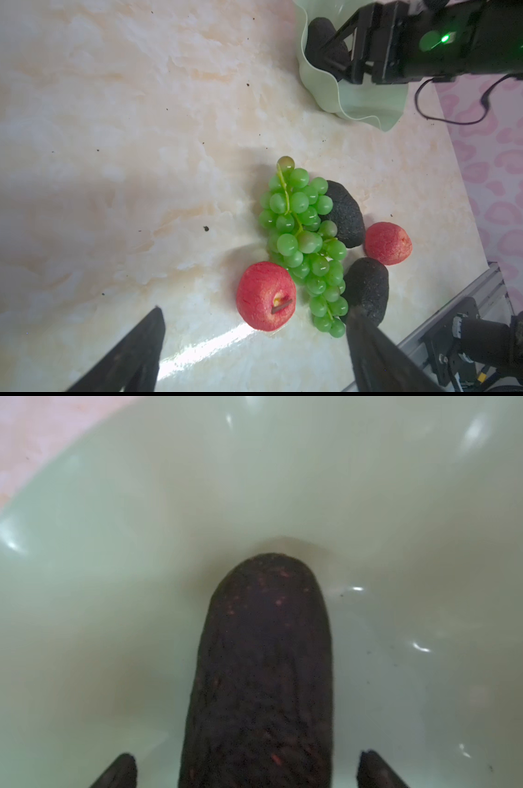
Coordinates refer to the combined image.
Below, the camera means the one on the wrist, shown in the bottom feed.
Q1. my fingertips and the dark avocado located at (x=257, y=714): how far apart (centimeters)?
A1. 2.0

